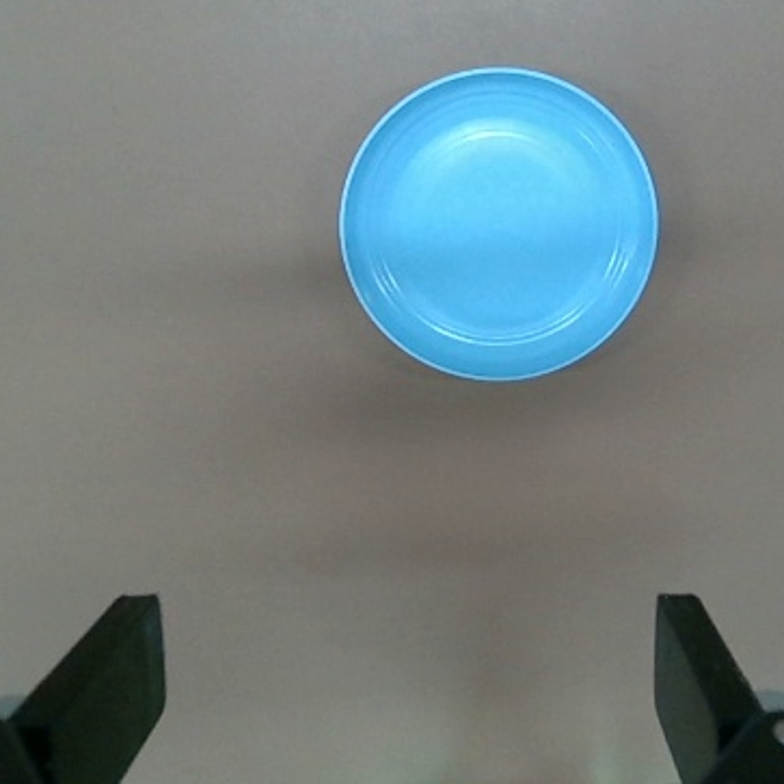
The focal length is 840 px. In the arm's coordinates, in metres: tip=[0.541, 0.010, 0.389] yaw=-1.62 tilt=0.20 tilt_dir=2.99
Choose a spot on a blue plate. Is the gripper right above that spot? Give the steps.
Blue plate: at (497, 221)
Spot straight below the gripper: (459, 222)
Offset right in the image ≈ 0.024 m
Offset up in the image ≈ 0.000 m
Image right, in the arm's axes = (cos(yaw), sin(yaw)) = (cos(-1.62), sin(-1.62)) = (-0.049, -0.999)
Image up, in the arm's axes = (-sin(yaw), cos(yaw)) = (0.999, -0.049)
Move = offset right * image right + offset up * image up = 0.024 * (-0.049, -0.999) + 0.000 * (0.999, -0.049) = (-0.001, -0.024) m
Goal = tip + move = (0.541, 0.010) + (-0.001, -0.024) = (0.540, -0.014) m
Distance to move = sqrt((-0.001)^2 + (-0.024)^2) = 0.024 m
Lined up (within 0.02 m)? 0.024 >= 0.02, so no
